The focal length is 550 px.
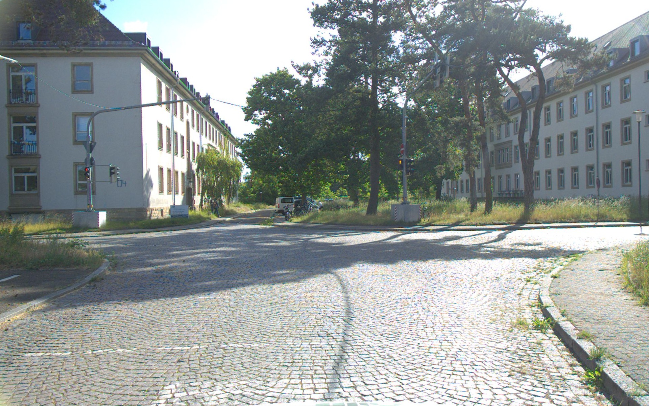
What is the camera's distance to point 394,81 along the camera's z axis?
3109 centimetres

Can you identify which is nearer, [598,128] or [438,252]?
[438,252]

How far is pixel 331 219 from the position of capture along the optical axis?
3316 centimetres

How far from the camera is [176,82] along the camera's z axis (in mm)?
49514

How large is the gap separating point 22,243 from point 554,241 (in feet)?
54.8

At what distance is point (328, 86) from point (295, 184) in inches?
620

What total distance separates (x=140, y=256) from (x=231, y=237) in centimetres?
730

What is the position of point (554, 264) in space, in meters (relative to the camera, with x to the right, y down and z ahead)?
(5.29, 1.45, 12.84)

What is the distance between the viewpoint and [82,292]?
9.84 metres

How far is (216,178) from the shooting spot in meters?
59.5

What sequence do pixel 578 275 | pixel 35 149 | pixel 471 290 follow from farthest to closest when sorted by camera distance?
pixel 35 149 → pixel 578 275 → pixel 471 290

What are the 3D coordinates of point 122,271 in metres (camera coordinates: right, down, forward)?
(-4.72, 1.57, 12.43)

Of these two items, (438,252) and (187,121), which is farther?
(187,121)

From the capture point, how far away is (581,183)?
182 feet

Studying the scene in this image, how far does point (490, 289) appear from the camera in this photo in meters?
9.20

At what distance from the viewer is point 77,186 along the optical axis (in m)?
39.7

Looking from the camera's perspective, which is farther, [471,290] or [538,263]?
[538,263]

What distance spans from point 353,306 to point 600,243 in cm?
1272

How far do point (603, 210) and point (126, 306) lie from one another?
2759 cm

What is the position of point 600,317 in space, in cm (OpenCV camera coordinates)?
(325, 136, 657)

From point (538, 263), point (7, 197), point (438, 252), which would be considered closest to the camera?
point (538, 263)

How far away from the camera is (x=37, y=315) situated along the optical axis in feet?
26.0

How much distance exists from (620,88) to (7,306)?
51.7 metres
